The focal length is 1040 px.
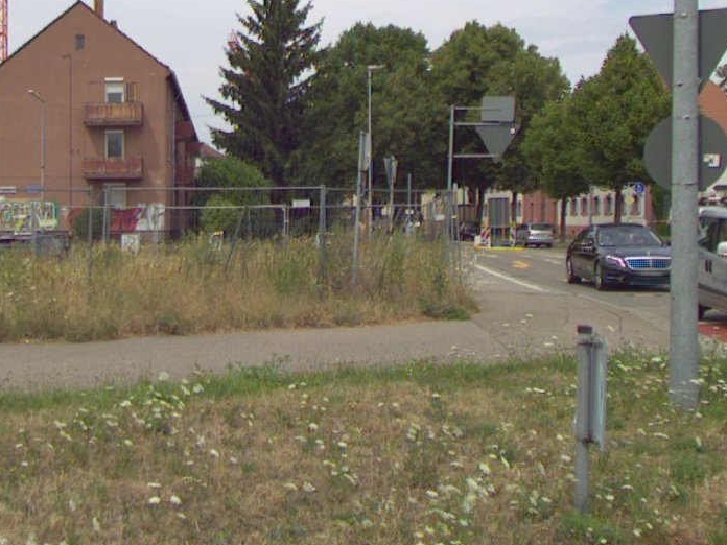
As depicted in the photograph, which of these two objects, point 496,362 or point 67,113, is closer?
point 496,362

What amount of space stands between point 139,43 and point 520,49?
33189 millimetres

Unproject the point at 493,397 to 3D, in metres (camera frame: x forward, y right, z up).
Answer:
(8.56, 0.98, -0.94)

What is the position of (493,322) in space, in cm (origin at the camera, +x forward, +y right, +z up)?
(1581, 181, -69)

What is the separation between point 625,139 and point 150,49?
82.6 ft

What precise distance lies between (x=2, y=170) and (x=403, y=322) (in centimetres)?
4372

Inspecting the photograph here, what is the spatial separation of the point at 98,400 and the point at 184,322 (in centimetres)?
553

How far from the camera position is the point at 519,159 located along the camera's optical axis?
3111 inches

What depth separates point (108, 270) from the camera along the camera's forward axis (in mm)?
14016

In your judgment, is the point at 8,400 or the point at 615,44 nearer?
the point at 8,400

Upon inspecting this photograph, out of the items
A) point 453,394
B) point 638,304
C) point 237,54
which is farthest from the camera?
point 237,54

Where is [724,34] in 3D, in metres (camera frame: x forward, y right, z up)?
(8.45, 2.66, 1.74)

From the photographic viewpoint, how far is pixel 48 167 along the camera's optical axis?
54.0 meters

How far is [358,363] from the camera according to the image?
10322 mm

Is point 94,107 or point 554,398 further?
point 94,107

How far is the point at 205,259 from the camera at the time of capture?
645 inches

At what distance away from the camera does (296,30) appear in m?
66.5

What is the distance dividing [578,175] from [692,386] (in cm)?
6055

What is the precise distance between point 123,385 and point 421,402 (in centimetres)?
265

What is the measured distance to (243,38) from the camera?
6620 cm

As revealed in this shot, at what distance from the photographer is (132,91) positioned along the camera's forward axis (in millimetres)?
54420

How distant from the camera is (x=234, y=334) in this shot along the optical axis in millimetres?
13494

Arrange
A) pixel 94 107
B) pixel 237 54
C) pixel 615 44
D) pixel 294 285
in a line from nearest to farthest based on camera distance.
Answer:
pixel 294 285
pixel 94 107
pixel 615 44
pixel 237 54
